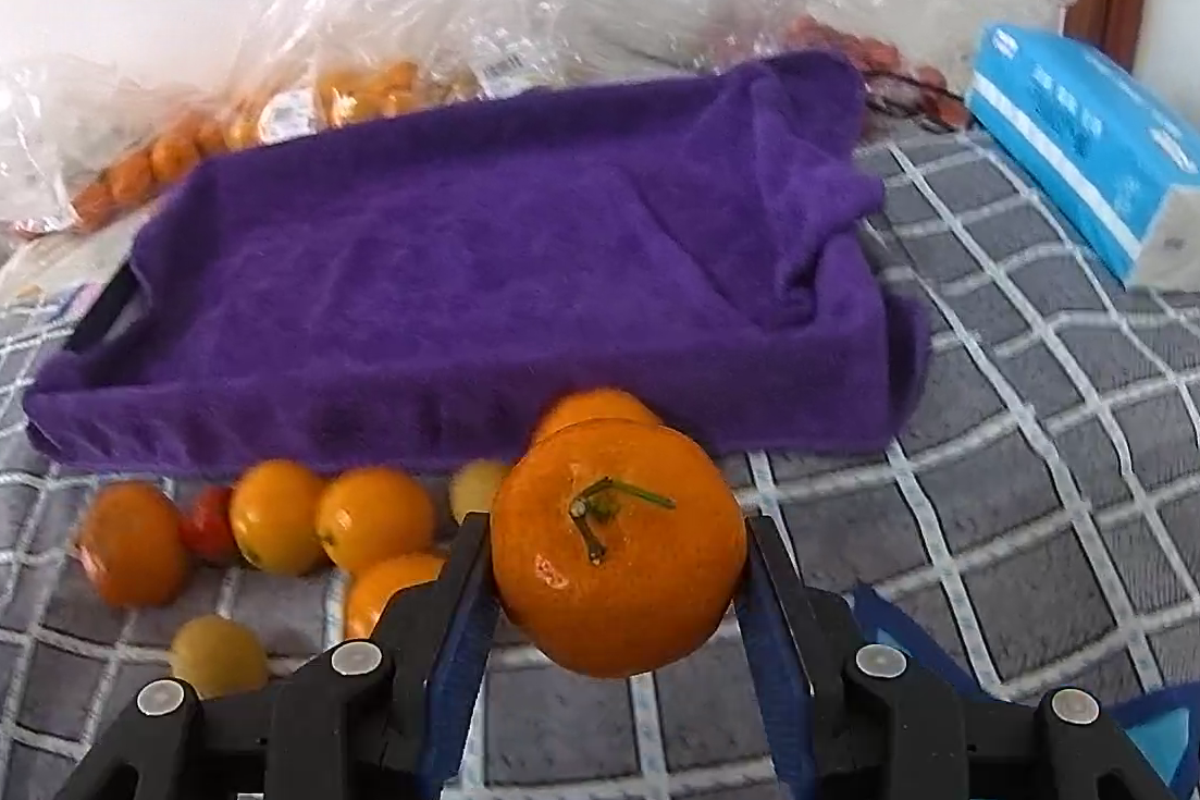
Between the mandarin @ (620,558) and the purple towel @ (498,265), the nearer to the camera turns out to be the mandarin.
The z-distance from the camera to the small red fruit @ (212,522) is 7 inches.
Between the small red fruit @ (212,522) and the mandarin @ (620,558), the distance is 6 inches.
